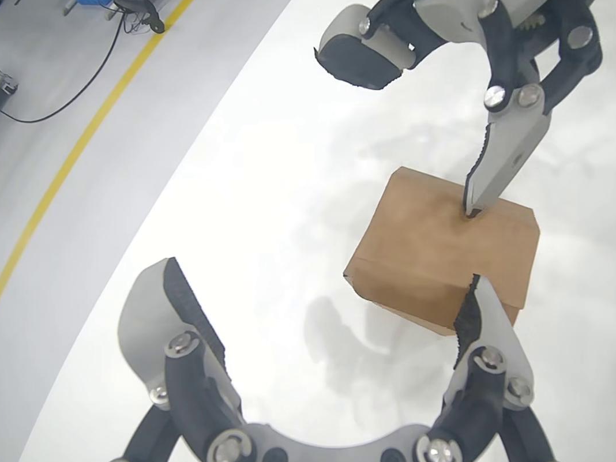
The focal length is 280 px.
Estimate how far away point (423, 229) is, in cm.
15.1
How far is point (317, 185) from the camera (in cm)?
28.1
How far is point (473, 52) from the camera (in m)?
0.282
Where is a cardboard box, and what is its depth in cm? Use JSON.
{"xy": [416, 259], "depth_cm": 14.4}
